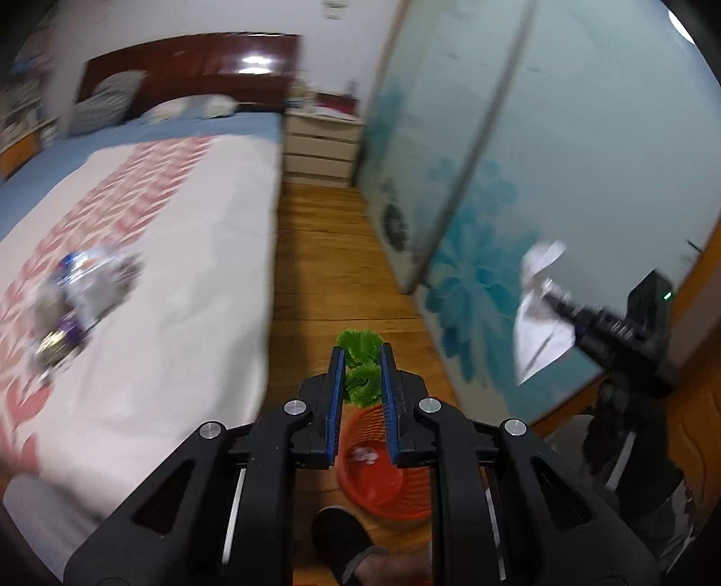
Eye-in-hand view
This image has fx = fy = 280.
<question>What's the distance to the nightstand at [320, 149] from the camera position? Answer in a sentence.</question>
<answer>The distance between the camera and the nightstand at [320, 149] comes out to 1.639 metres.</answer>
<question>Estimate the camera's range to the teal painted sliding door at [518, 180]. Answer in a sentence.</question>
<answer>The distance between the lens and the teal painted sliding door at [518, 180] is 0.637 metres.</answer>
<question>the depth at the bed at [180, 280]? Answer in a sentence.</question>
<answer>The bed at [180, 280] has a depth from the camera of 0.318 metres.</answer>
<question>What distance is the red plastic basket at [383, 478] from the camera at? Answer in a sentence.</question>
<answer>The red plastic basket at [383, 478] has a depth from the camera of 0.610 metres.</answer>
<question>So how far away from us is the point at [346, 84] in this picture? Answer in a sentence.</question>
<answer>The point at [346, 84] sits 1.637 metres from the camera.</answer>
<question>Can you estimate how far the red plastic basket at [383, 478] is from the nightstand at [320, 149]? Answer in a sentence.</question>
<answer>Going straight from the nightstand at [320, 149] to the red plastic basket at [383, 478] covers 1.778 metres.</answer>
